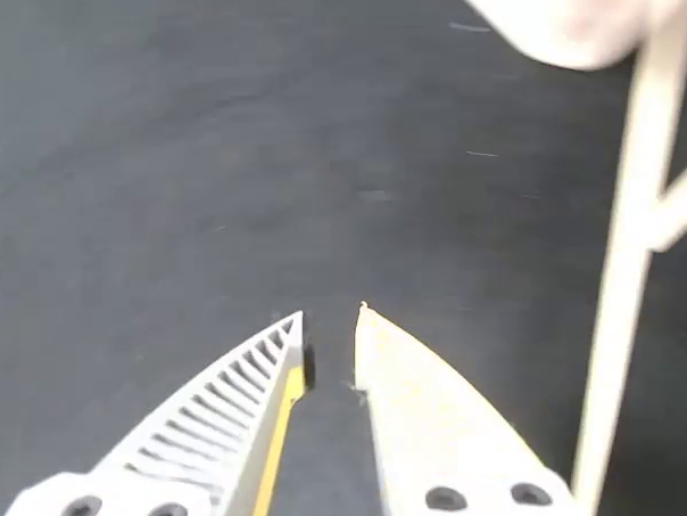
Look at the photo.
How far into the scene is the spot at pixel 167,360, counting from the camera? 8.2 in.
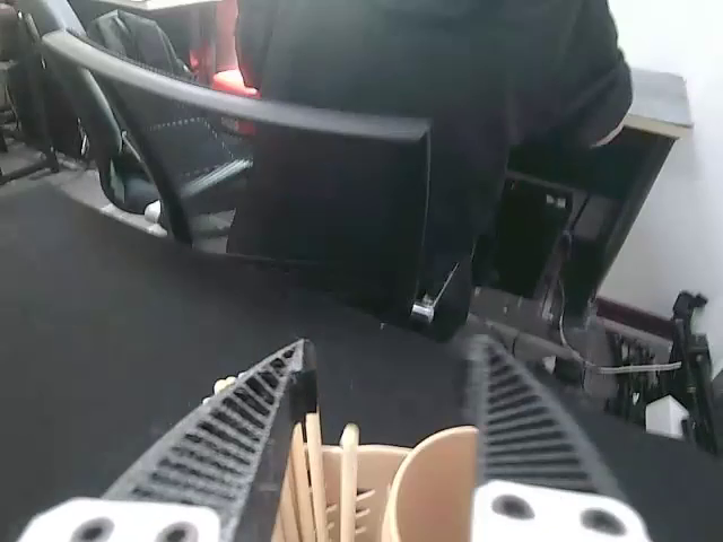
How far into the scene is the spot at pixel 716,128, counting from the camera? 51.2 in.
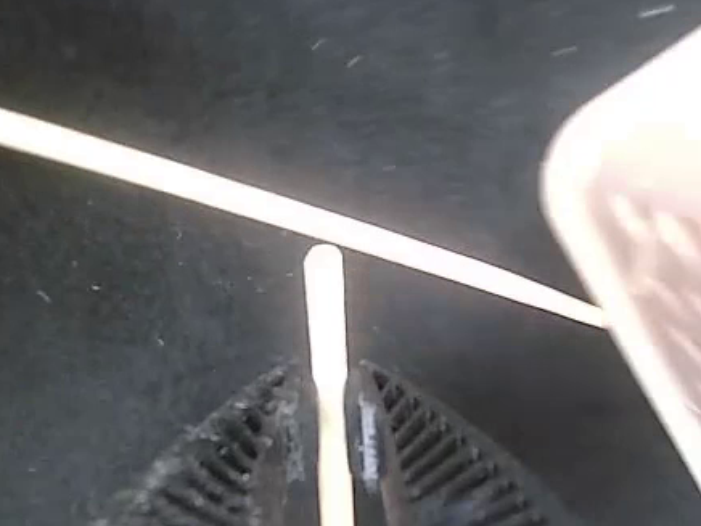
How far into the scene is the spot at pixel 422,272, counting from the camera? 6.6 in.
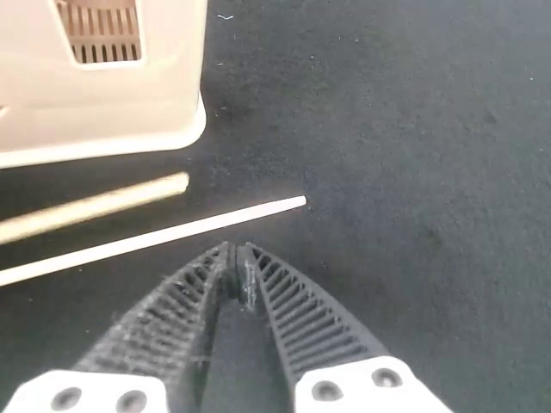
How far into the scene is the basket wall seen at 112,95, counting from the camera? 6.0 in.
